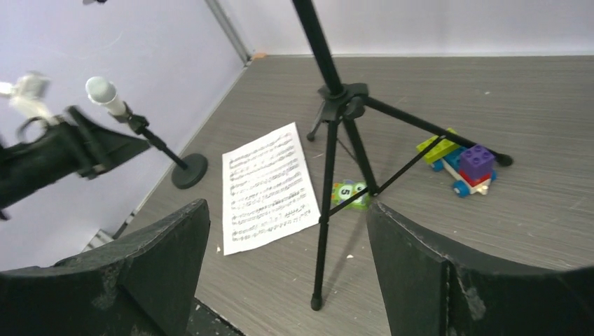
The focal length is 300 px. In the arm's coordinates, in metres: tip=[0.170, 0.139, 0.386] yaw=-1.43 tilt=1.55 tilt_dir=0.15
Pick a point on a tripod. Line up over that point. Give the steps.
Tripod: pixel (345, 97)
Where the gripper would land: below the picture
Gap right in the picture ≈ 0.023 m
Gap up in the picture ≈ 0.216 m
Picture right, in the arm's axes = (cos(yaw), sin(yaw)) = (cos(-1.43), sin(-1.43)) = (0.140, -0.990)
Picture up, in the arm's axes = (-sin(yaw), cos(yaw)) = (0.990, 0.140)
Move = gap right × picture right + gap up × picture up = 0.023 × (0.140, -0.990) + 0.216 × (0.990, 0.140) = (0.217, 0.007) m
Goal = tip + move = (0.170, 0.139) + (0.217, 0.007) = (0.387, 0.146) m
Length of the move = √(0.217² + 0.007²) = 0.217 m
Lined up already (within 0.02 m)? 0.217 ≥ 0.02, so no
